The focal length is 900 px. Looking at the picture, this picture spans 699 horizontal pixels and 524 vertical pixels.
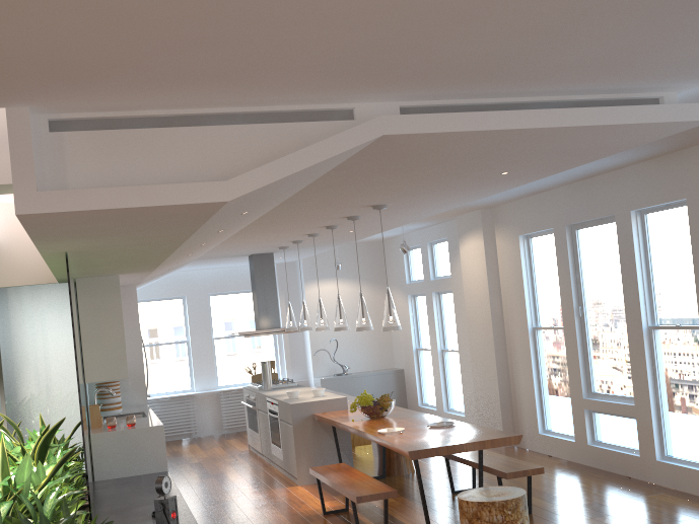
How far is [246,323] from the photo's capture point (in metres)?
14.0

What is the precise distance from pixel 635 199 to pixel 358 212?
2334 millimetres

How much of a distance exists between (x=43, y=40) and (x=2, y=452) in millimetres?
3595

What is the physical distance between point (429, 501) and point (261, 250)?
164 inches

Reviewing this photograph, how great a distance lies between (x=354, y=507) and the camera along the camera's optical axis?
661cm

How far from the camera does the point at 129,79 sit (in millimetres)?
3444

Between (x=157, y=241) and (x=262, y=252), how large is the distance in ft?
18.9

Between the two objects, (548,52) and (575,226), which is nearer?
(548,52)

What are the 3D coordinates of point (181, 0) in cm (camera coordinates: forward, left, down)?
(266, 49, -77)

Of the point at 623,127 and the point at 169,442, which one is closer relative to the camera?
the point at 623,127

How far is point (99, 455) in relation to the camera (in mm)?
8268

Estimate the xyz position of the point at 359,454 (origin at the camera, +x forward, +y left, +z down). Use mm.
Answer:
(10554, -119, 2276)

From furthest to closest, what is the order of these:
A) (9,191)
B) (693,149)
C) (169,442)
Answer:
(169,442), (693,149), (9,191)

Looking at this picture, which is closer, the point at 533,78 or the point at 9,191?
the point at 533,78

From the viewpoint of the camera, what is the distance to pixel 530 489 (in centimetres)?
702

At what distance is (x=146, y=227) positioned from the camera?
15.2 ft

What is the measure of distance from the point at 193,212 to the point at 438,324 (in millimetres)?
8308

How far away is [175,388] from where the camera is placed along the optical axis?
44.6ft

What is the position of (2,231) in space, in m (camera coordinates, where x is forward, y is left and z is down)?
(8.72, 3.38, -0.30)

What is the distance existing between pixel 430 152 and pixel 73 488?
393cm

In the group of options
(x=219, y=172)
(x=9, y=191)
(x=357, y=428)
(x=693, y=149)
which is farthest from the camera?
(x=357, y=428)

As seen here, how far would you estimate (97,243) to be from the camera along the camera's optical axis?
5.22 meters

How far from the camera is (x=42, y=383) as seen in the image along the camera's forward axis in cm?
881
